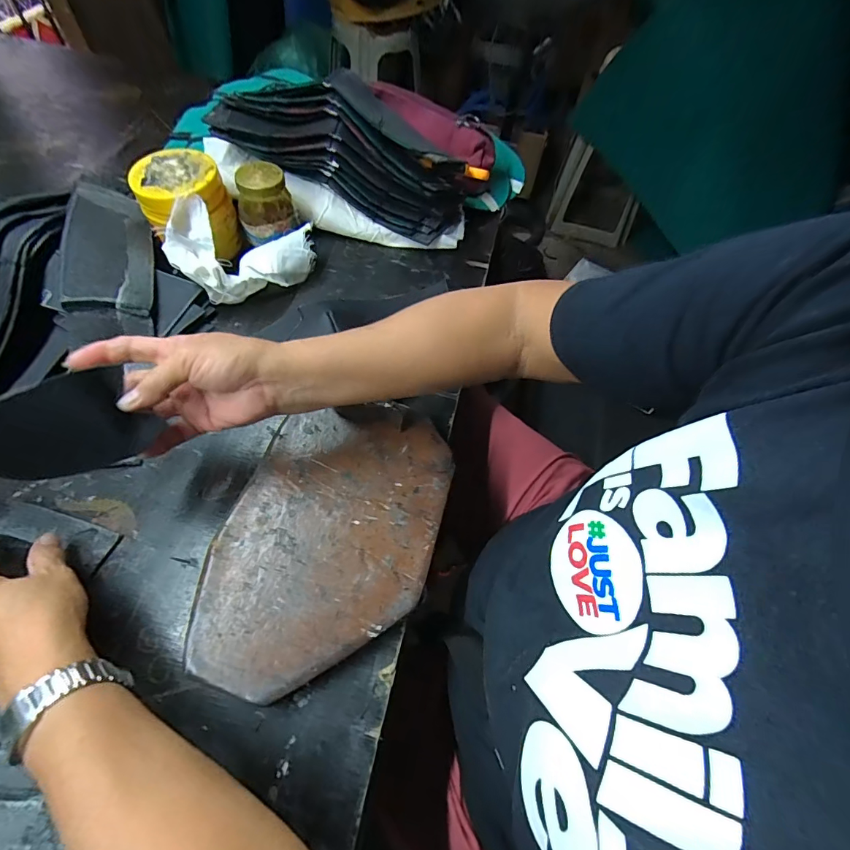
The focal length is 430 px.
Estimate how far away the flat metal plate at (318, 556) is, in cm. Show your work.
Opposite edges: (333, 411), (254, 704)
Real span ≈ 26.2 cm
Apparent span = √((333 - 254)² + (704 - 411)²) = 303 px
Distance from the camera = focal length × real span / apparent span = 430 × 26.2 / 303 = 37.2 cm
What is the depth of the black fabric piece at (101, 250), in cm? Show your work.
Opposite edges: (106, 188), (107, 308)
Real span ≈ 13.1 cm
Apparent span = √((107 - 106)² + (308 - 188)²) = 120 px
Distance from the camera = focal length × real span / apparent span = 430 × 13.1 / 120 = 46.9 cm
